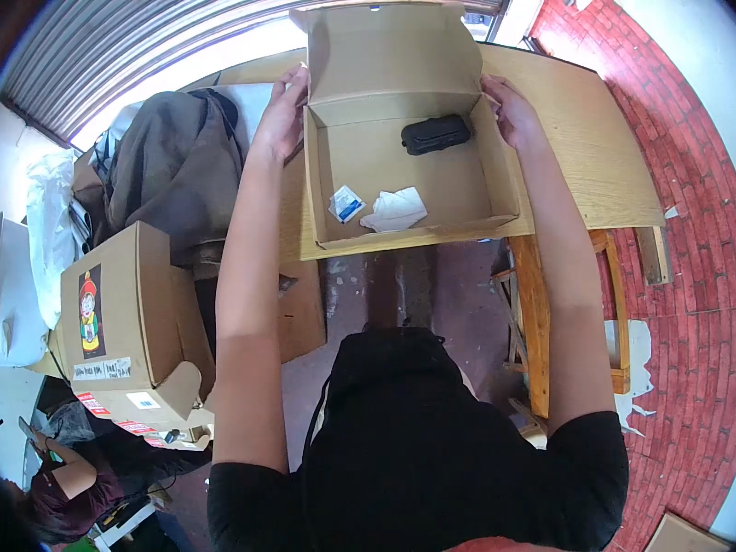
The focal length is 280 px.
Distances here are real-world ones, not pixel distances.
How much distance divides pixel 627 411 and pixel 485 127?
0.93m

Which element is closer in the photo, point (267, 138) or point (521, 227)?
point (267, 138)

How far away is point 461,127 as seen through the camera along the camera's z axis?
399 mm

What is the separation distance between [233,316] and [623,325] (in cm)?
94.5

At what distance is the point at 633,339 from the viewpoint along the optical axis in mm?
543

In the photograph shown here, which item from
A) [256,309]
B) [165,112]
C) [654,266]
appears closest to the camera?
[256,309]

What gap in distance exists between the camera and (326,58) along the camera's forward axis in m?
0.34

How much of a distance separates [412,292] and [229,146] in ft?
3.81

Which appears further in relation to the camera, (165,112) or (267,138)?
(165,112)

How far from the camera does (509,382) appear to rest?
128.7 centimetres

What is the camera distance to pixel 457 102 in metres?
0.38

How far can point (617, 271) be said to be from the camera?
0.60m

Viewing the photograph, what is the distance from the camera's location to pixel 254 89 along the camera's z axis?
441mm

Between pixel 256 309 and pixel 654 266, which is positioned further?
pixel 654 266

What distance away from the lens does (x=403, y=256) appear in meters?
1.45

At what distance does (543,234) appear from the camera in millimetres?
310

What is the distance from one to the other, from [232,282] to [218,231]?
0.443 feet

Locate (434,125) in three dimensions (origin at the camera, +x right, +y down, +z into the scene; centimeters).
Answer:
(10.1, -23.9, 39.2)

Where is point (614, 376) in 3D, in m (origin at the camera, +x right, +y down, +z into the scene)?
(0.727, 0.298, 0.558)

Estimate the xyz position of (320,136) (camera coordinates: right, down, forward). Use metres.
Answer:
(-0.077, -0.218, 0.402)

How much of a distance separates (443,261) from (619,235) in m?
0.92

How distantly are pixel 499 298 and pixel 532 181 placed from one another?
3.739 feet

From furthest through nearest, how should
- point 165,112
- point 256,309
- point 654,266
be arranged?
point 654,266, point 165,112, point 256,309
